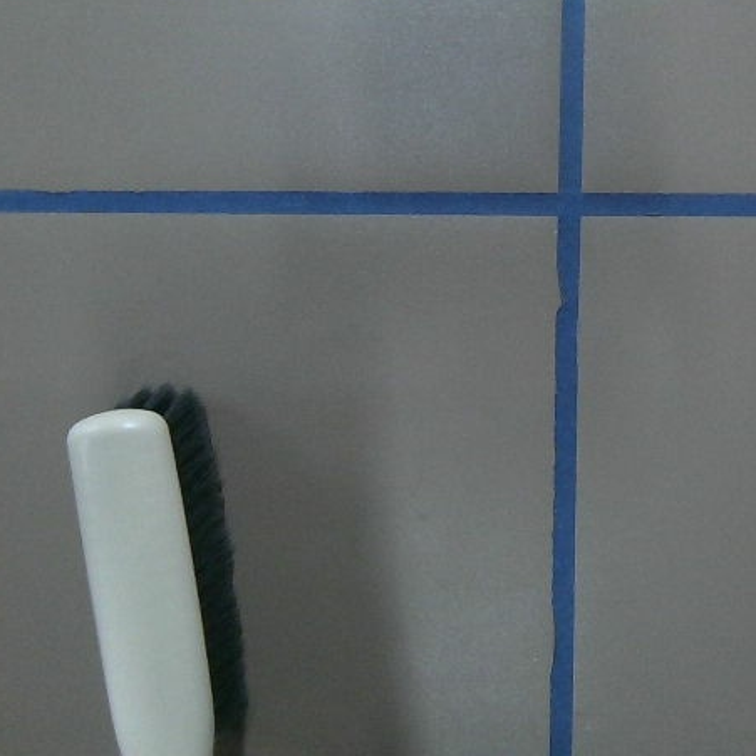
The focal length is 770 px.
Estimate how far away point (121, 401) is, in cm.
34.4
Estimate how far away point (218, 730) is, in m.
0.35
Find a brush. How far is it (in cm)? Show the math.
Location: (143, 458)
Edges: (91, 586), (231, 563)
Span in the image = sqrt((231 - 91)^2 + (586 - 563)^2) = 142 px
True span: about 6.1 cm
Depth = focal length * true span / span in the image = 770 * 6.1 / 142 = 33.1 cm
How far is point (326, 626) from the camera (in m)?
0.34
